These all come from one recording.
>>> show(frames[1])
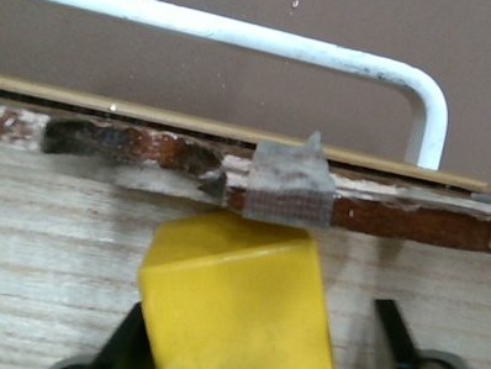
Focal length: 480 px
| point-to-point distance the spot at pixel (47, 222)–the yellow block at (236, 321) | 83 millimeters |
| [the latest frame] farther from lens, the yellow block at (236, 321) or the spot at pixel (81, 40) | The spot at pixel (81, 40) |
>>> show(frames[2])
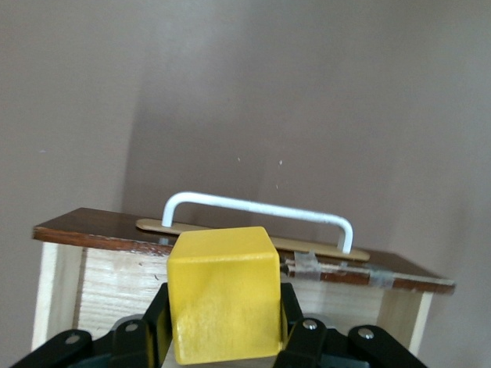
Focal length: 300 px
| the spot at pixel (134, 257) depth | 275 millimeters |
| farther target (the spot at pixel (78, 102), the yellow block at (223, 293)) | The spot at pixel (78, 102) |
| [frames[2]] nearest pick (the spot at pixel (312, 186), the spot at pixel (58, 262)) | The spot at pixel (58, 262) |
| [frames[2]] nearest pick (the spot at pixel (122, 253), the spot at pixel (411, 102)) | The spot at pixel (122, 253) |
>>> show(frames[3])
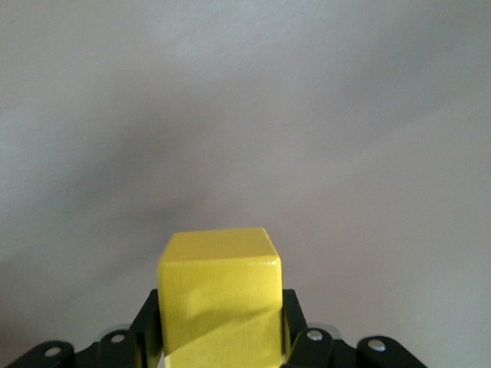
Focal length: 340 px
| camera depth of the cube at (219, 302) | 130 millimeters |
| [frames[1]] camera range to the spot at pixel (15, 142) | 105 millimeters |
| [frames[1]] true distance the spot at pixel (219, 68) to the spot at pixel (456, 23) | 148 millimeters |
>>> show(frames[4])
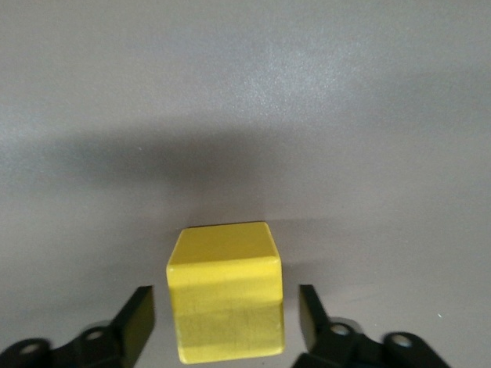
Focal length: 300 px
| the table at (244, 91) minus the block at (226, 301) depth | 31 millimeters |
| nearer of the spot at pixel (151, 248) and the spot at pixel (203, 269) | The spot at pixel (203, 269) |
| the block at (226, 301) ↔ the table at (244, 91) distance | 104 millimeters |
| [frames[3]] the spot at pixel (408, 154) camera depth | 337 millimeters |
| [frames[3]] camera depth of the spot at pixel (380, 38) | 294 millimeters |
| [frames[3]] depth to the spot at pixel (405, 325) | 420 millimeters |
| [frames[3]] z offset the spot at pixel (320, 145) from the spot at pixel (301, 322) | 197 millimeters |
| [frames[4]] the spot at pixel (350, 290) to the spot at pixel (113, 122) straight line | 168 millimeters |
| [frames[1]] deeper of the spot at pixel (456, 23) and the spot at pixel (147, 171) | The spot at pixel (456, 23) |
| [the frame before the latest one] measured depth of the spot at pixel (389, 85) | 310 millimeters |
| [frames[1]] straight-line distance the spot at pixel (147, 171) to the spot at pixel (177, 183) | 9 millimeters |
